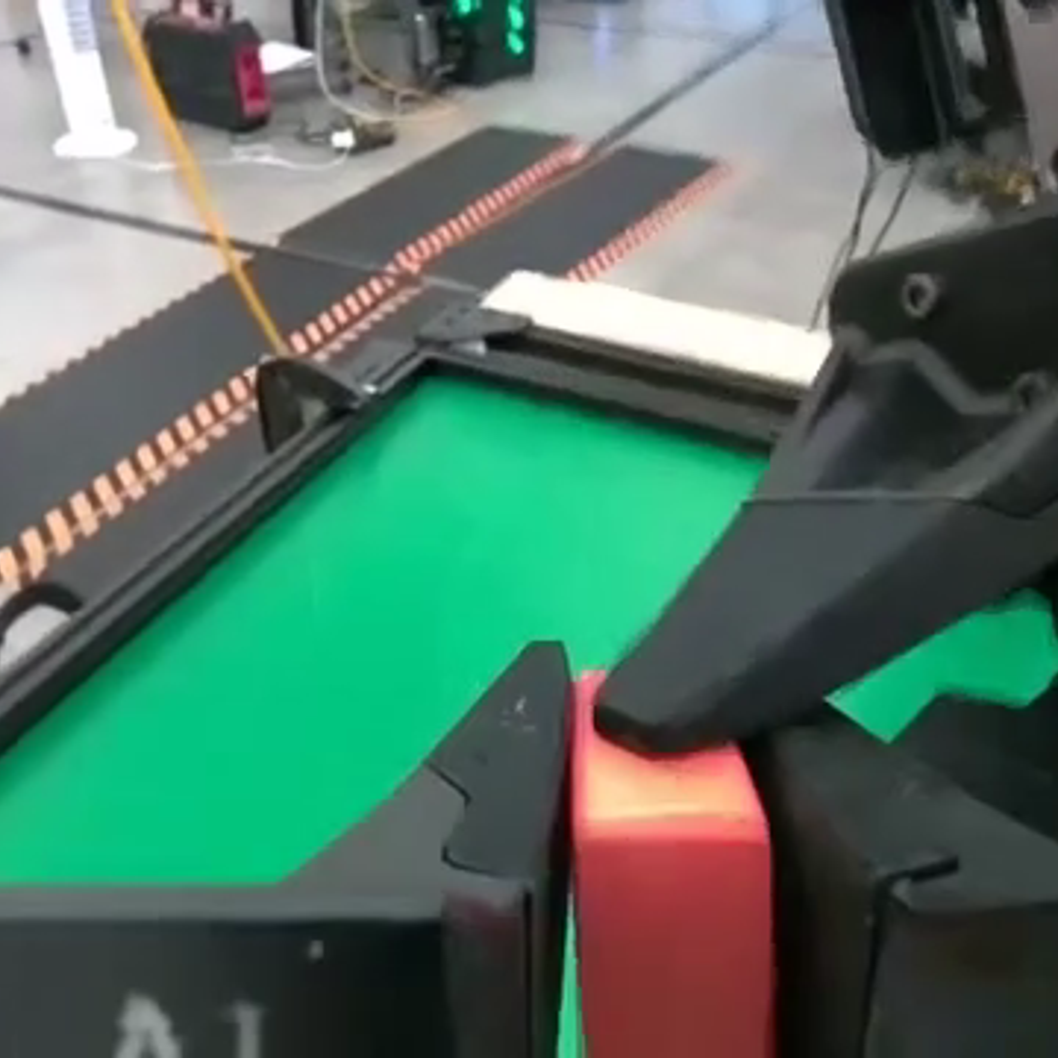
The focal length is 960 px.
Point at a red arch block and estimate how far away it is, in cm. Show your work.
Position in the image: (674, 944)
Endpoints: (574, 865), (771, 865)
Size in the image = 771 - 574 = 197 px
Physical size ~ 1.5 cm
Distance = focal length * physical size / size in the image = 960 * 1.5 / 197 = 7.3 cm
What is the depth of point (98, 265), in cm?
295.4
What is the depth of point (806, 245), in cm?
312.7
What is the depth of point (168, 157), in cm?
376.2
